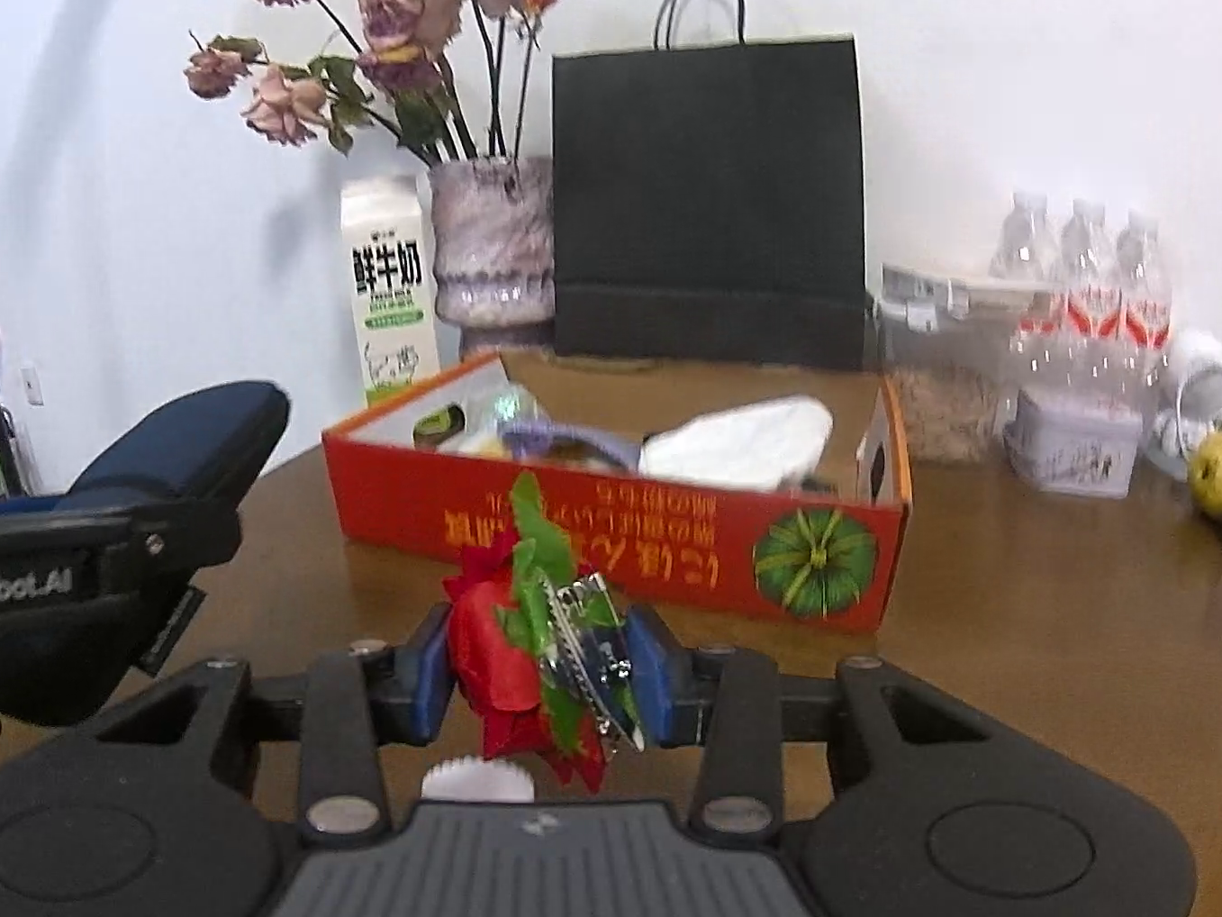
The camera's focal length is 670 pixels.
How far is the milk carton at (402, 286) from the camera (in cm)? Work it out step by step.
True size ≈ 7.2 cm
Opposite edges: (352, 293), (433, 283)
Size in the image = √((433 − 352)² + (293 − 283)²) = 82 px
Distance = focal length × true size / size in the image = 670 × 7.2 / 82 = 58.8 cm
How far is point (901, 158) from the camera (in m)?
0.491
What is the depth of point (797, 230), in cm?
45.1
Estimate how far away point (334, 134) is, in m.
0.510
